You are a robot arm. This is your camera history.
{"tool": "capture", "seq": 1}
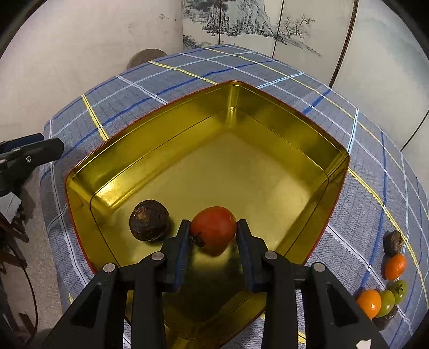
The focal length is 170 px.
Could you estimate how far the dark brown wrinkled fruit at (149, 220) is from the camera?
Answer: Around 0.116 m.
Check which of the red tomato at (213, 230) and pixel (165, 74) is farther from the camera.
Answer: Pixel (165, 74).
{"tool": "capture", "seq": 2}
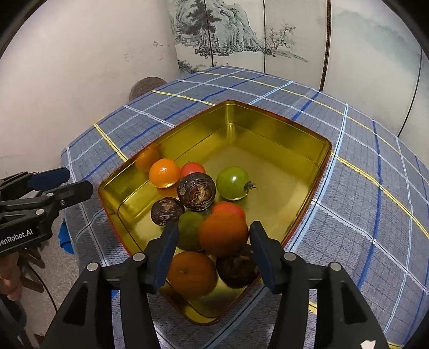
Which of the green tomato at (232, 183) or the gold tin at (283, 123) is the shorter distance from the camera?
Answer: The green tomato.
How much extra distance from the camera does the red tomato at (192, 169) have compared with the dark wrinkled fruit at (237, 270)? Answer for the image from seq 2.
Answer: Around 0.069 m.
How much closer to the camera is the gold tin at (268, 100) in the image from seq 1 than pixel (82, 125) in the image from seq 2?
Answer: 0.928 m.
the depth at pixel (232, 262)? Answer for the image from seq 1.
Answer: Around 0.124 m.
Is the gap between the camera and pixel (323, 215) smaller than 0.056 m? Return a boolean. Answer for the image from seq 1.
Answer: False
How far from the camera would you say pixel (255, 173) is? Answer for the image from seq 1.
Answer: Around 0.169 m.
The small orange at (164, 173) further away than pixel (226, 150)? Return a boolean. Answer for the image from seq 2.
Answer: False
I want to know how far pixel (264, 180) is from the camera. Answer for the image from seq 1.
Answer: Around 0.165 m.
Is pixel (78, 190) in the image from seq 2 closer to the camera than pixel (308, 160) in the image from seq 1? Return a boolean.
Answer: True
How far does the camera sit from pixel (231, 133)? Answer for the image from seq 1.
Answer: Around 0.198 m.
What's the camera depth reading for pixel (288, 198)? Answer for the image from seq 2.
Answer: Around 0.178 m.
